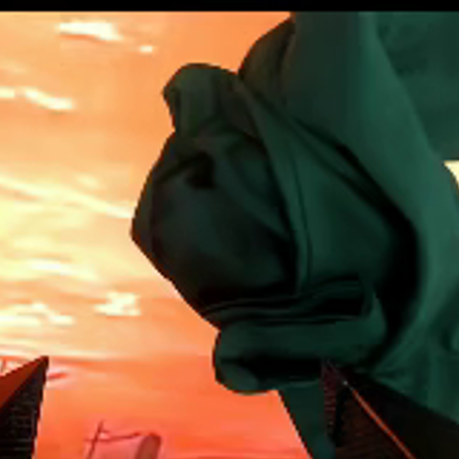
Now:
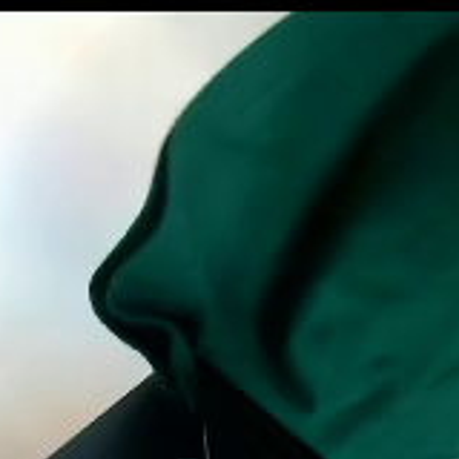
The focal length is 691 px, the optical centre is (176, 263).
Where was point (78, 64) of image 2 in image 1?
out of view
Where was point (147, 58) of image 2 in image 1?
out of view
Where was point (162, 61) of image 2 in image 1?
out of view
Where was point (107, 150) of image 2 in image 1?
out of view
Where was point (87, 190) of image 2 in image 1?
out of view
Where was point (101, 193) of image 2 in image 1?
out of view
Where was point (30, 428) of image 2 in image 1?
out of view
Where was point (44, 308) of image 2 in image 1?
out of view
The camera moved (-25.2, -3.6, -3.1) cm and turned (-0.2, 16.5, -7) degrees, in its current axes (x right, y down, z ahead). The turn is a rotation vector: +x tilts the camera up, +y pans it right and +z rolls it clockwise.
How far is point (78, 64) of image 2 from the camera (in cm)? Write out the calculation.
In image 1: out of view, so can't triangulate
Estimated depth: about 16.1 cm
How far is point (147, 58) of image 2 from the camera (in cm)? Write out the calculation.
In image 1: out of view, so can't triangulate
Estimated depth: about 17.2 cm
